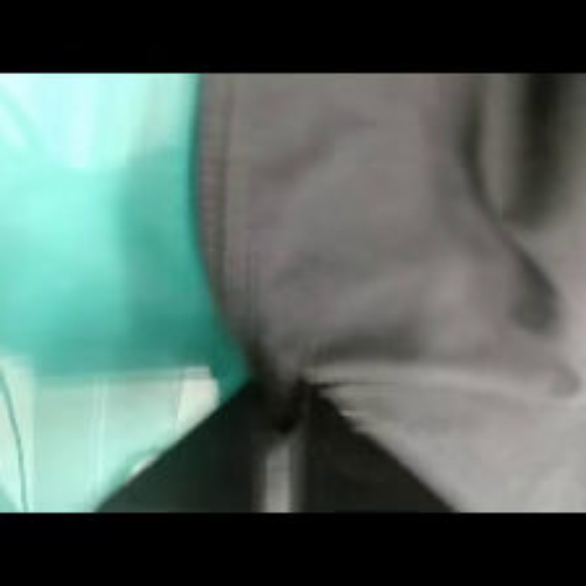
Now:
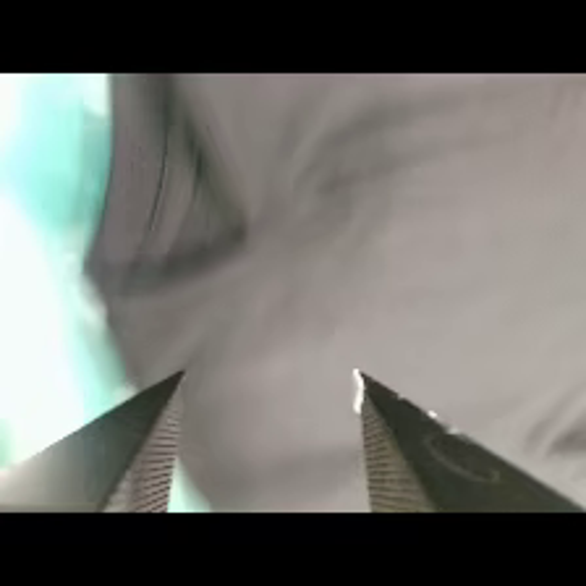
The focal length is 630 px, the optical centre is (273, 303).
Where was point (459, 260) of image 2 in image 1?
out of view
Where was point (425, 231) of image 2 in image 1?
out of view
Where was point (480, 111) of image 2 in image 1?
out of view
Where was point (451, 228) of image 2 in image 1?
out of view
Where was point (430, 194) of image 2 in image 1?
out of view
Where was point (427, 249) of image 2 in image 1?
out of view
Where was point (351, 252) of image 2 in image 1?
out of view
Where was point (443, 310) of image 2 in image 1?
out of view
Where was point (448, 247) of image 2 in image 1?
out of view
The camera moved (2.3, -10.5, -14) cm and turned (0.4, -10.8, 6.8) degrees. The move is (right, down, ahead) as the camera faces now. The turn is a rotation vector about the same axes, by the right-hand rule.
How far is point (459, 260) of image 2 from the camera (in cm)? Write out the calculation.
Match in image 1: out of view, so can't triangulate
Depth ≈ 30.0 cm
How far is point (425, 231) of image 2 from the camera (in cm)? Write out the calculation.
Match in image 1: out of view, so can't triangulate
Depth ≈ 28.7 cm
